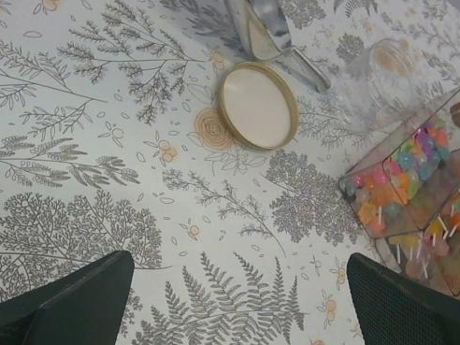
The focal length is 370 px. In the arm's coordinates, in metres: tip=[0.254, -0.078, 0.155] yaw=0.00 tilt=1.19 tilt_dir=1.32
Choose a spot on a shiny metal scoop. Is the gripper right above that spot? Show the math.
Shiny metal scoop: pixel (254, 7)
Going straight down, the gripper lands at: (136, 279)
Offset right in the picture ≈ 0.076 m
Offset up in the picture ≈ 0.241 m
Picture right, in the arm's axes = (cos(yaw), sin(yaw)) = (cos(0.00), sin(0.00)) = (1.000, 0.000)
Picture up, in the arm's axes = (-sin(yaw), cos(yaw)) = (0.000, 1.000)
Move = offset right * picture right + offset up * picture up = 0.076 * (1.000, 0.000) + 0.241 * (0.000, 1.000) = (0.076, 0.241) m
Goal = tip + move = (0.254, -0.078) + (0.076, 0.241) = (0.330, 0.163) m
Distance to move = sqrt(0.076^2 + 0.241^2) = 0.253 m
Lined up (within 0.02 m)? 0.253 >= 0.02, so no
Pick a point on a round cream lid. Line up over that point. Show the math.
Round cream lid: pixel (257, 101)
Going straight down, the gripper lands at: (136, 279)
Offset right in the picture ≈ 0.100 m
Offset up in the picture ≈ 0.171 m
Picture right, in the arm's axes = (cos(yaw), sin(yaw)) = (cos(0.00), sin(0.00)) = (1.000, 0.000)
Picture up, in the arm's axes = (-sin(yaw), cos(yaw)) = (0.000, 1.000)
Move = offset right * picture right + offset up * picture up = 0.100 * (1.000, 0.000) + 0.171 * (0.000, 1.000) = (0.100, 0.171) m
Goal = tip + move = (0.254, -0.078) + (0.100, 0.171) = (0.354, 0.093) m
Distance to move = sqrt(0.100^2 + 0.171^2) = 0.198 m
Lined up to begin with (within 0.02 m)? 0.198 >= 0.02, so no
